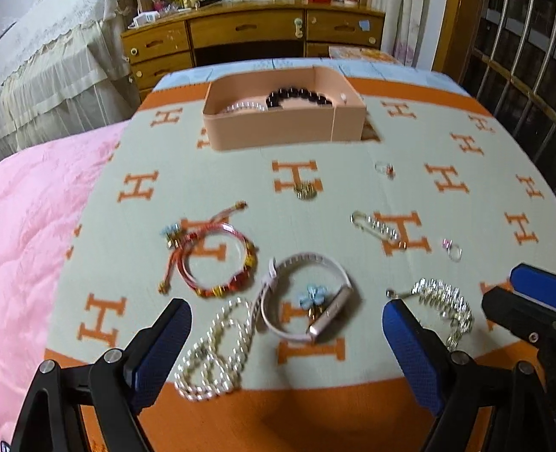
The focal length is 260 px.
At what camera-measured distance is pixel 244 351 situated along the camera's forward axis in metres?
0.161

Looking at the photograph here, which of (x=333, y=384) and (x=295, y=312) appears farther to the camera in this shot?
(x=295, y=312)

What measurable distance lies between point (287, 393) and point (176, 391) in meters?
0.076

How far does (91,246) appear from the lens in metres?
0.217

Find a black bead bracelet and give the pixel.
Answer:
(301,95)

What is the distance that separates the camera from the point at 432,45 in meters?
0.732

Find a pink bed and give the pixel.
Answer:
(8, 241)

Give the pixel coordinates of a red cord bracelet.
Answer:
(211, 258)

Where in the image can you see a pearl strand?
(213, 357)

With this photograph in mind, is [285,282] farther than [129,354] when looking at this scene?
Yes

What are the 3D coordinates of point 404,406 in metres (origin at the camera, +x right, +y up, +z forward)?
(0.084, -0.120, 0.130)

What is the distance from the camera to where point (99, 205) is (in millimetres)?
248

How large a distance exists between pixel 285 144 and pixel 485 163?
0.275m

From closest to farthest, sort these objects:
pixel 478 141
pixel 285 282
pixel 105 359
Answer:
pixel 105 359 → pixel 285 282 → pixel 478 141

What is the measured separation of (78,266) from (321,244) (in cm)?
23.5

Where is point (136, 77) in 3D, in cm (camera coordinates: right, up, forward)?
(-70.0, 73.2, 100.6)

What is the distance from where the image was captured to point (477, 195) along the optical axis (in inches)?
9.26

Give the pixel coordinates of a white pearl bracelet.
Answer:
[243, 107]

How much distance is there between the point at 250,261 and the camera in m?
0.197

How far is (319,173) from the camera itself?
0.841ft

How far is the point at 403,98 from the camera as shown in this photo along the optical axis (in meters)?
0.362

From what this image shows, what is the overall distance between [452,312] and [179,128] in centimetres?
37.3

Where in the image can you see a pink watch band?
(307,297)
